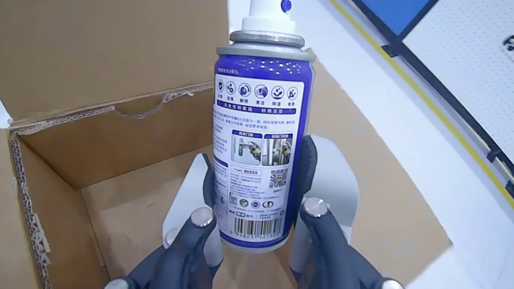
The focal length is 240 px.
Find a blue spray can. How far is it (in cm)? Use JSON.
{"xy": [264, 76], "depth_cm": 8.5}
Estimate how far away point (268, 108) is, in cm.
9.0
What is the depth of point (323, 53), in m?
1.729
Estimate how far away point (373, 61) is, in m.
1.889
